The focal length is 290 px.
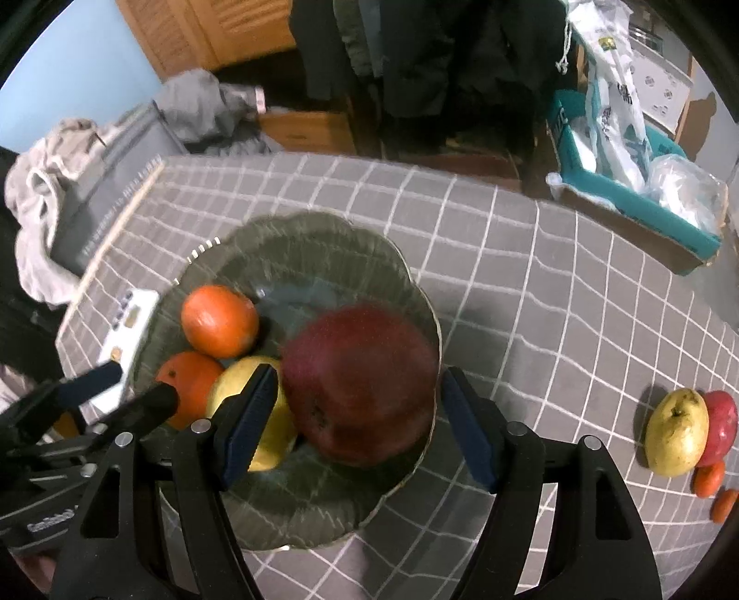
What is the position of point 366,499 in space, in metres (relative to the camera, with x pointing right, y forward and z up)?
(0.006, 0.147, -0.126)

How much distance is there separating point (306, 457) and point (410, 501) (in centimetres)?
7.9

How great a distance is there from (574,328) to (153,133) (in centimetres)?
64.3

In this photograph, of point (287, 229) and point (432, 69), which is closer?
point (287, 229)

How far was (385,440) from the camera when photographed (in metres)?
0.094

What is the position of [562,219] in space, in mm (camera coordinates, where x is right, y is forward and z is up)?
(172, 187, 67)

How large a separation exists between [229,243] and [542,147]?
0.506m

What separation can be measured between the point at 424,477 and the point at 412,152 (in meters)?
0.675

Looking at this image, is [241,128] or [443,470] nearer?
[443,470]

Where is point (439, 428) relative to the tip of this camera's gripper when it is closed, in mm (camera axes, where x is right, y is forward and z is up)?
(47, 22, -40)

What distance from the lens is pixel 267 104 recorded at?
0.710 metres

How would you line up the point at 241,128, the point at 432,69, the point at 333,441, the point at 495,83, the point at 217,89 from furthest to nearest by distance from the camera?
the point at 241,128
the point at 217,89
the point at 495,83
the point at 432,69
the point at 333,441

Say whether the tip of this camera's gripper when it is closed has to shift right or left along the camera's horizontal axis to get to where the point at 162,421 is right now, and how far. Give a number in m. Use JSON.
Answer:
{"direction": "left", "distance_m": 0.095}

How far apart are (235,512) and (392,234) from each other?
0.258 m

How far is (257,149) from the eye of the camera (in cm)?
71.7

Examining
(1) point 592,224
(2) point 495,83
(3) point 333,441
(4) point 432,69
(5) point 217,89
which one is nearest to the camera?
(3) point 333,441

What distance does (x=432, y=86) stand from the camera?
33.8cm

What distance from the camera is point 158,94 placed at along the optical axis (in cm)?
46.8

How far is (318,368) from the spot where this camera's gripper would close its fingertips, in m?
0.036

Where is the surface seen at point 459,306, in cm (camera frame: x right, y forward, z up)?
(7.1, 19.0, -0.5)

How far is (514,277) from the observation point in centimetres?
18.1

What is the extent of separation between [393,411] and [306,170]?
26.4cm

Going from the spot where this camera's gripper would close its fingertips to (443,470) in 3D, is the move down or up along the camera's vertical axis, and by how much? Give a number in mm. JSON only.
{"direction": "down", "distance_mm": 61}

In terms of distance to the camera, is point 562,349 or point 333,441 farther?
point 562,349

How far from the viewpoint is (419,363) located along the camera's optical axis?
0.102 m

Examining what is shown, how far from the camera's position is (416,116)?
0.384 m

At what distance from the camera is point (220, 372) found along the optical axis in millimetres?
192
